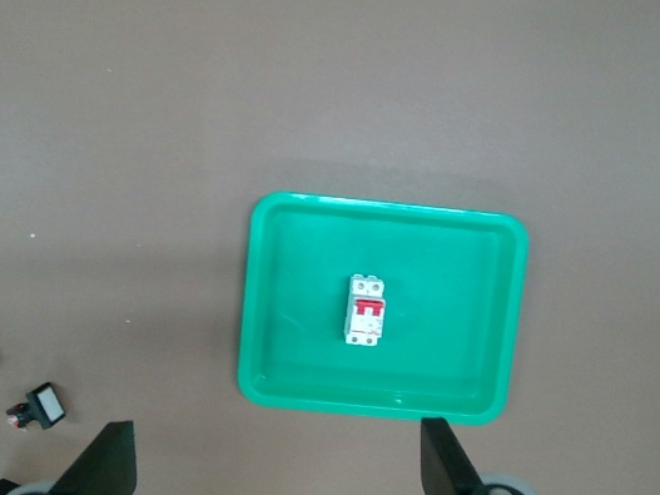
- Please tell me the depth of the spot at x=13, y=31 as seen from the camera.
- 561 mm
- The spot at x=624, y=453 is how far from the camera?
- 643 mm
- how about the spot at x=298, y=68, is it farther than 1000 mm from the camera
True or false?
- false
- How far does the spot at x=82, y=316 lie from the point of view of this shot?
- 598 mm
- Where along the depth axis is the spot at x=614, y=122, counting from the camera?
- 601 mm
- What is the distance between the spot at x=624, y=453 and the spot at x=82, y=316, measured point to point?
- 724 mm
